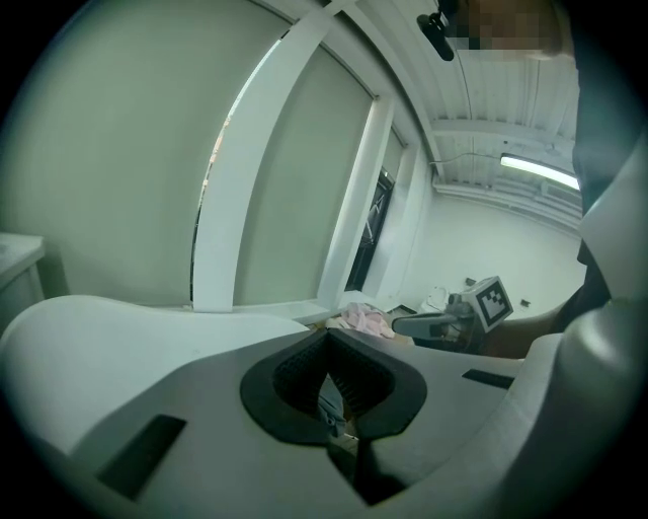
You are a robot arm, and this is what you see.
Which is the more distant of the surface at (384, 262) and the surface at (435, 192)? surface at (435, 192)
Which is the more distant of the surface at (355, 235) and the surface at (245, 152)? surface at (355, 235)
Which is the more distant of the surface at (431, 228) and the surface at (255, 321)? surface at (431, 228)
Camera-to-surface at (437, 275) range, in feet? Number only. 9.1
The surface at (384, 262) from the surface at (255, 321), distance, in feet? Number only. 6.0
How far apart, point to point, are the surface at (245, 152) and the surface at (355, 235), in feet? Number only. 3.4
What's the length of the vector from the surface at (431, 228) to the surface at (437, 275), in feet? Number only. 3.3
